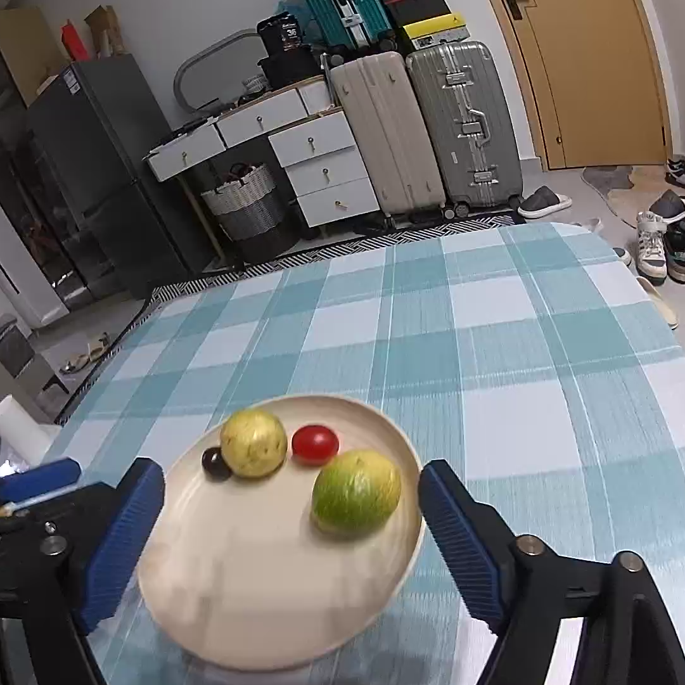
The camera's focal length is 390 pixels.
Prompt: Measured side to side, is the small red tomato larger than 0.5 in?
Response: Yep.

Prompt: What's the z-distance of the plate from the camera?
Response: 8.7 in.

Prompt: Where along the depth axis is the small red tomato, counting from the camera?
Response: 10.0 in.

